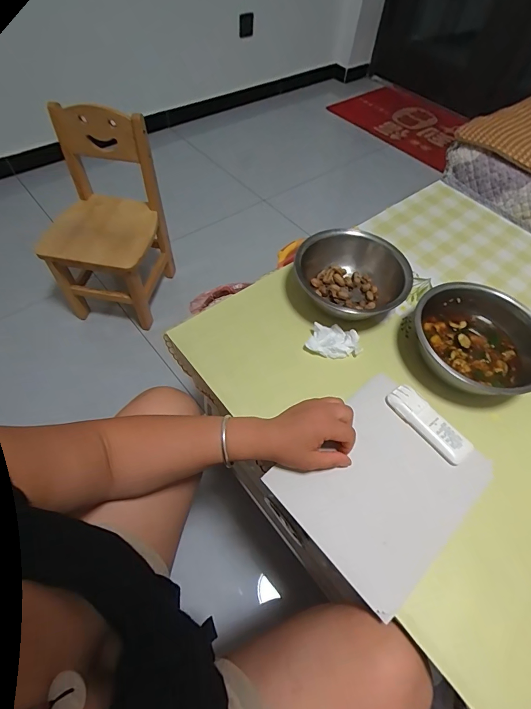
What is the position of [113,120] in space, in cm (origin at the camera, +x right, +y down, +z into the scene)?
(-35.2, -53.9, 83.3)

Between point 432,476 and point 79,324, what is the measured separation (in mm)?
1108

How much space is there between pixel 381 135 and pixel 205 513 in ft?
7.262

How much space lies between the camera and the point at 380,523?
0.442 meters

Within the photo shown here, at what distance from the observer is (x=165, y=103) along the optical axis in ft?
5.288

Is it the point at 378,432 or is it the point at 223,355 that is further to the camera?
the point at 223,355

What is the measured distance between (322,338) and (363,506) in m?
0.255

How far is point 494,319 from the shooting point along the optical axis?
0.583 m

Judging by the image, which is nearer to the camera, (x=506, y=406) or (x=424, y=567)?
(x=424, y=567)

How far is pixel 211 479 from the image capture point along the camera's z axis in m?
0.931

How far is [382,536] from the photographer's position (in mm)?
433

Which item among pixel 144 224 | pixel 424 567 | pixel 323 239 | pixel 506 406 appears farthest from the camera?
pixel 144 224

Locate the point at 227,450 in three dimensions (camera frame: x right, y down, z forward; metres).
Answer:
(-0.048, 0.120, 0.452)

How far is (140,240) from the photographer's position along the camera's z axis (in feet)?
3.255

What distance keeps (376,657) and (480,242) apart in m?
0.753

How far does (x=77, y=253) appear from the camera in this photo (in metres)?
1.004

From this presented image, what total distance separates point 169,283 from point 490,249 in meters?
0.974

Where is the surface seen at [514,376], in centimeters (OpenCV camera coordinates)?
(38.6, 3.4, 55.9)

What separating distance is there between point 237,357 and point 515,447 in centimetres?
43.4

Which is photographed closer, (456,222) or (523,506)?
(523,506)

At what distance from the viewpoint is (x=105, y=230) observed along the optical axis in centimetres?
100.2

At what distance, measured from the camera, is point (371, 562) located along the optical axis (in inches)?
16.49

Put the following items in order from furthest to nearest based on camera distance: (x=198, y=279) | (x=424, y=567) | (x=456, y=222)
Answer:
(x=198, y=279), (x=456, y=222), (x=424, y=567)
